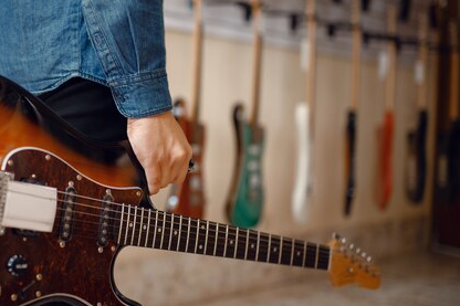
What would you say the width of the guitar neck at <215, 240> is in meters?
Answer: 0.06 metres.
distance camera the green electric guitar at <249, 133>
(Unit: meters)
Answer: 2.85 metres.
